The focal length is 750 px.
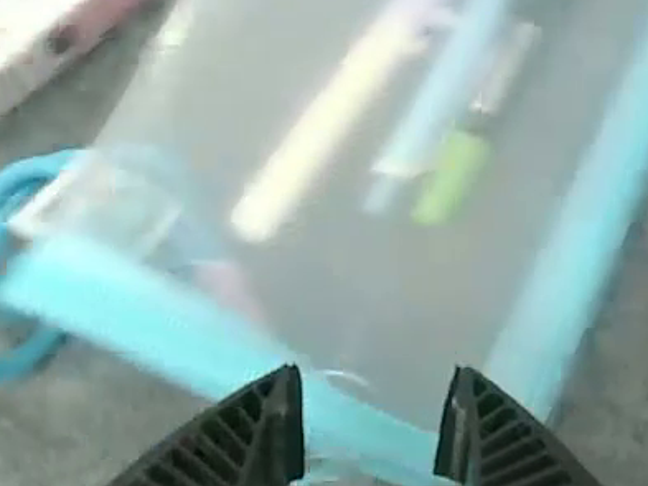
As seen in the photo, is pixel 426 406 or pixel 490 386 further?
pixel 426 406

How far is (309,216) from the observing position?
205 mm

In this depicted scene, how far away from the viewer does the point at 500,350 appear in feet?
0.670

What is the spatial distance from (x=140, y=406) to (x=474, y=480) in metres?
0.117

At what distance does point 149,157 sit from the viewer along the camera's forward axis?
203 millimetres

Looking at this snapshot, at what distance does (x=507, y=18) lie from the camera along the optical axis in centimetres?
21.7

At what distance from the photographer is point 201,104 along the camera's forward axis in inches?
8.12

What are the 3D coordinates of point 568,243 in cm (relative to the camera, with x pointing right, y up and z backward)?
(6.9, 0.0, -21.0)

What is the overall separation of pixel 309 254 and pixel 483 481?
110 mm

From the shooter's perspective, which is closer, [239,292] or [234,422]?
[234,422]

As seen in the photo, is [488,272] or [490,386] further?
[488,272]

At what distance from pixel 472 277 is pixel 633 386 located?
0.055 m

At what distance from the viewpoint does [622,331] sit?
0.687 ft

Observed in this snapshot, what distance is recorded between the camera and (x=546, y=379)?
204mm

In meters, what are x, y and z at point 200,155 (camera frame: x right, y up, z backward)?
(-0.034, 0.024, -0.204)

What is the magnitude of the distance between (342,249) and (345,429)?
0.054m

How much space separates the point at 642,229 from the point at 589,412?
0.179 ft

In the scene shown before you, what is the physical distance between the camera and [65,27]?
0.200 metres

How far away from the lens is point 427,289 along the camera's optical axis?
0.674ft

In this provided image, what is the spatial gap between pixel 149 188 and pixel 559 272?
115mm

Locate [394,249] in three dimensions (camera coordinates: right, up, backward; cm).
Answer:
(2.0, -0.2, -20.6)
